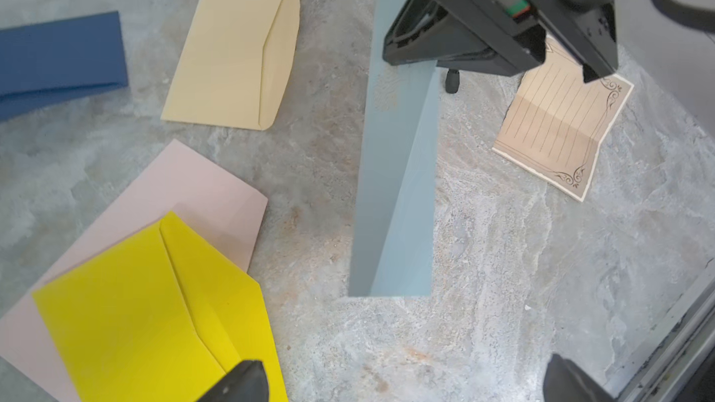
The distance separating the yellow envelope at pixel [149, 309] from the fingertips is 0.32 metres.
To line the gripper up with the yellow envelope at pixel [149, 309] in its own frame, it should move 0.23 metres to the left and 0.14 metres down.
